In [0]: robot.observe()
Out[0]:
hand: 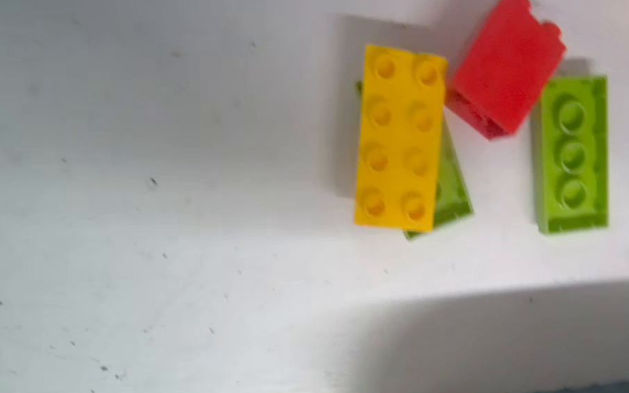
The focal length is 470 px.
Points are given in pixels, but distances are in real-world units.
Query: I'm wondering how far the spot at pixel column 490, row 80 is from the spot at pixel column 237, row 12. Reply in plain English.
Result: The segment joining the spot at pixel column 237, row 12 and the spot at pixel column 490, row 80 has a length of 10.3 cm.
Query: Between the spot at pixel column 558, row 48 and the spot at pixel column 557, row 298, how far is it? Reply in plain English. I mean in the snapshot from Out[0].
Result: A straight line from the spot at pixel column 557, row 298 to the spot at pixel column 558, row 48 would be 10.8 cm long.
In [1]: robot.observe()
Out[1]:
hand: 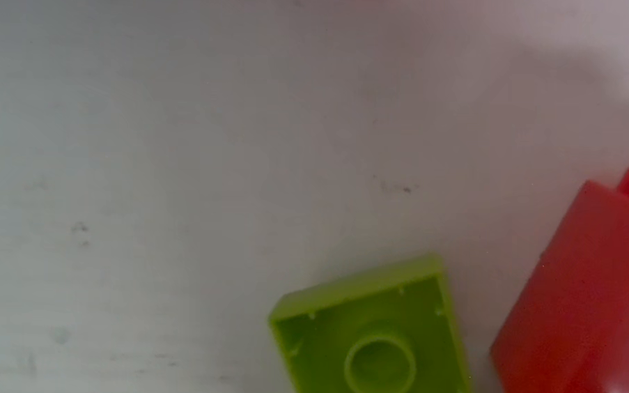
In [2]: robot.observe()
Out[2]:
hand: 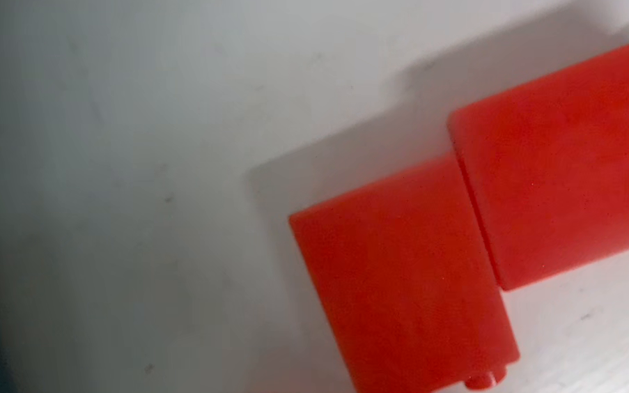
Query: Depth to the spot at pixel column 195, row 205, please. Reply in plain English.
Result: From where the picture was taken, the spot at pixel column 195, row 205 is about 10.7 cm away.
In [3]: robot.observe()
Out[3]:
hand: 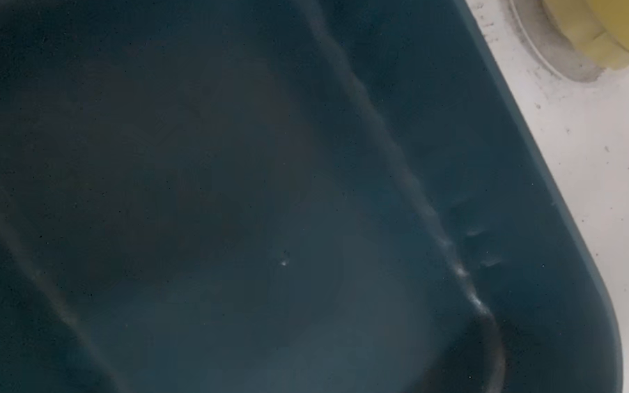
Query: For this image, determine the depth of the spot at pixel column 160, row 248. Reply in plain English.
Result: The distance between the lens and the spot at pixel column 160, row 248 is 17.8 cm.
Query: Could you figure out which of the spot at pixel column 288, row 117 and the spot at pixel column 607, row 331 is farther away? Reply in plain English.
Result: For the spot at pixel column 288, row 117 versus the spot at pixel column 607, row 331, the deeper object is the spot at pixel column 288, row 117.
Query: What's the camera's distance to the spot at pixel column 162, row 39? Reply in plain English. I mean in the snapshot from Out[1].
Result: In camera coordinates, the spot at pixel column 162, row 39 has a depth of 9.4 cm.
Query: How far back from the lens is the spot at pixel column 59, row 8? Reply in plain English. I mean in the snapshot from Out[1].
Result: The range from the camera to the spot at pixel column 59, row 8 is 9.7 cm.
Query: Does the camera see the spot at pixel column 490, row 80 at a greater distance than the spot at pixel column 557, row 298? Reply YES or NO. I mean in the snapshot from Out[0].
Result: NO
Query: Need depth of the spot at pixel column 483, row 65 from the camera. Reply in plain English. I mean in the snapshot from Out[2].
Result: The z-distance from the camera to the spot at pixel column 483, row 65 is 9.1 cm.
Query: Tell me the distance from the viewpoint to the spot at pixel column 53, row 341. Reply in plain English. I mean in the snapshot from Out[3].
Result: Looking through the camera, the spot at pixel column 53, row 341 is about 15.6 cm away.
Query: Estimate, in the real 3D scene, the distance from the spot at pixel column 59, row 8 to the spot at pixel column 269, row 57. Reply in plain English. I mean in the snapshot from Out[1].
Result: The distance separating the spot at pixel column 59, row 8 and the spot at pixel column 269, row 57 is roughly 3.5 cm.
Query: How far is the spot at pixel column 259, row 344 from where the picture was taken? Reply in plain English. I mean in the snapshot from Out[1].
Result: The depth of the spot at pixel column 259, row 344 is 10.1 cm.
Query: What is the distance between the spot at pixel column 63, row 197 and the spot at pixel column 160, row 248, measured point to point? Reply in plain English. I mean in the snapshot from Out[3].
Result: The spot at pixel column 63, row 197 and the spot at pixel column 160, row 248 are 3.0 cm apart.
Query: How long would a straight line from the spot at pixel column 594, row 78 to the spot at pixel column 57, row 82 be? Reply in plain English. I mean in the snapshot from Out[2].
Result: The real-world distance between the spot at pixel column 594, row 78 and the spot at pixel column 57, row 82 is approximately 10.1 cm.
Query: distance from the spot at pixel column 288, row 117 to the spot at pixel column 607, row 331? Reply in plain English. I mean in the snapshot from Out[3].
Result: In the real scene, the spot at pixel column 288, row 117 and the spot at pixel column 607, row 331 are separated by 15.1 cm, point to point.
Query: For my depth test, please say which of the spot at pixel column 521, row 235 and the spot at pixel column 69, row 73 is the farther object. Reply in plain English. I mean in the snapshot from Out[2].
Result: As for the spot at pixel column 521, row 235 and the spot at pixel column 69, row 73, the farther away is the spot at pixel column 69, row 73.
